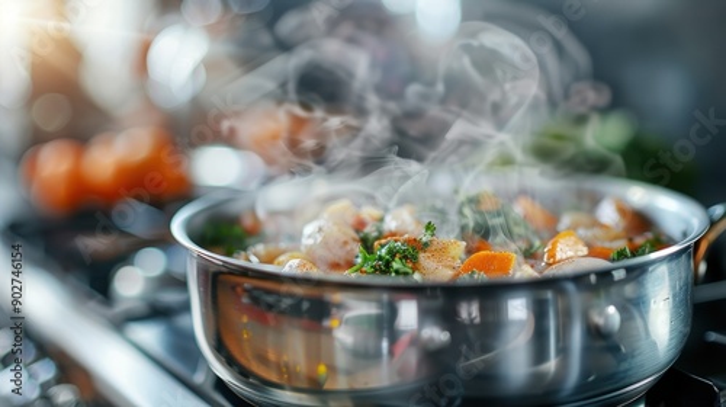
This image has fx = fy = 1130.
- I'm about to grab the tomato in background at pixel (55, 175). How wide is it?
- 5.9cm
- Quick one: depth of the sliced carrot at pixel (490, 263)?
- 52.2cm
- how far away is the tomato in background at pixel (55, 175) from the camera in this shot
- 89.7cm
